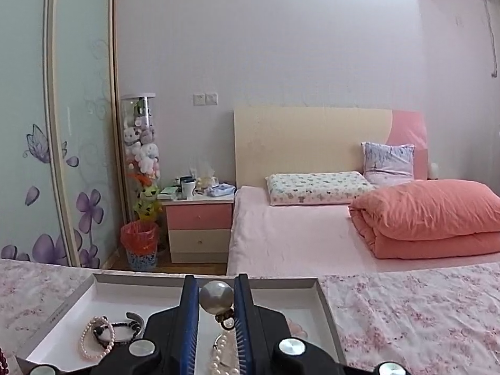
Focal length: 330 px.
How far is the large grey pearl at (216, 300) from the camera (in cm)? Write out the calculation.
Real size ≈ 1.3 cm
Endpoints: (216, 280), (216, 315)
Size in pixels = 315 − 280 = 35 px
Depth = focal length × real size / size in pixels = 330 × 1.3 / 35 = 12.3 cm
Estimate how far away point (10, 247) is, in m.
1.240
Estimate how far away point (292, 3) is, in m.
2.063
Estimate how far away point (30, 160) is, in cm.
141.2
